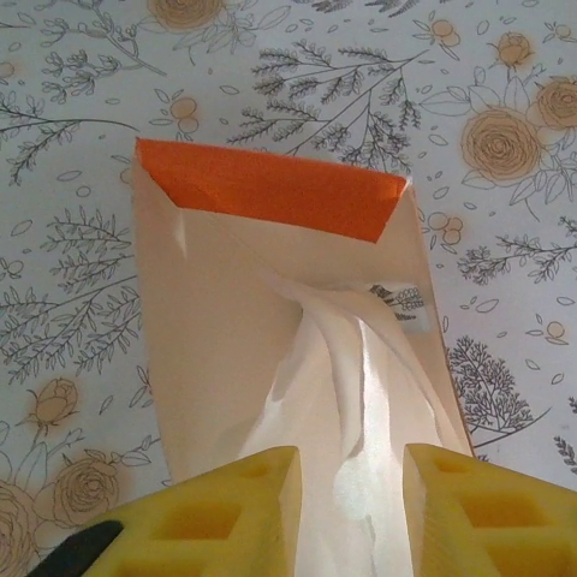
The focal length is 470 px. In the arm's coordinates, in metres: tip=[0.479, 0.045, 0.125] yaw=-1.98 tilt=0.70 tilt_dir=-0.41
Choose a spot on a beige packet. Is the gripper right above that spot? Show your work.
Beige packet: pixel (218, 325)
Where the gripper would land: (350, 440)
Gap right in the image ~ -0.056 m
Gap up in the image ~ 0.049 m
Image right, in the arm's axes = (cos(yaw), sin(yaw)) = (cos(-1.98), sin(-1.98)) = (-0.398, -0.917)
Image up, in the arm's axes = (-sin(yaw), cos(yaw)) = (0.917, -0.398)
Move = gap right * image right + gap up * image up = -0.056 * (-0.398, -0.917) + 0.049 * (0.917, -0.398) = (0.067, 0.032) m
New position = tip + move = (0.479, 0.045) + (0.067, 0.032) = (0.546, 0.077) m
Length of the move = sqrt(0.067**2 + 0.032**2) = 0.074 m
Lined up (within 0.02 m)? 0.074 >= 0.02, so no
